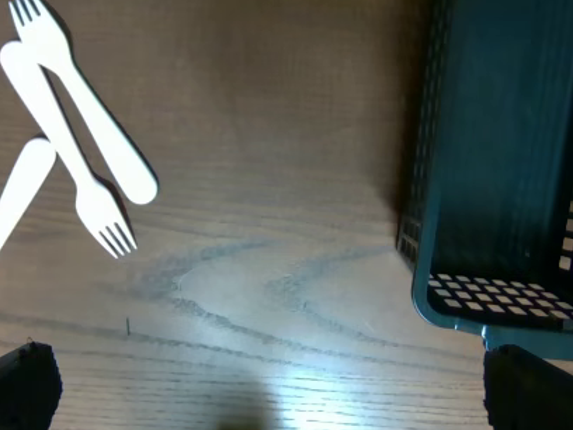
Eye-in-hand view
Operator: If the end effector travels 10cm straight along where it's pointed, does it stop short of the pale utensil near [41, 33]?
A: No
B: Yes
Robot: B
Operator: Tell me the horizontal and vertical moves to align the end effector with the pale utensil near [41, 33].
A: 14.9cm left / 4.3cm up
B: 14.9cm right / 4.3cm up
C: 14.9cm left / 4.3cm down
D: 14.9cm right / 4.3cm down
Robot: A
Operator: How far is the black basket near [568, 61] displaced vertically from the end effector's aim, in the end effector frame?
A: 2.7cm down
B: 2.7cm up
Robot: B
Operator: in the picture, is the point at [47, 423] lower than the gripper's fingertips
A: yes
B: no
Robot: A
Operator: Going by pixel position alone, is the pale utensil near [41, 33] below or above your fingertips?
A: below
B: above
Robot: B
